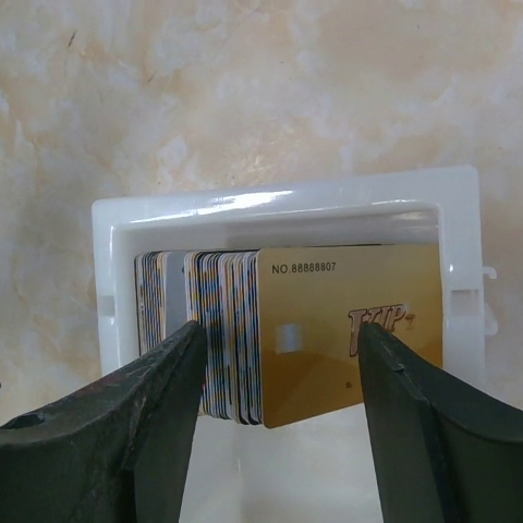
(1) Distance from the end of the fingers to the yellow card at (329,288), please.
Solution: Approx. 20 mm.
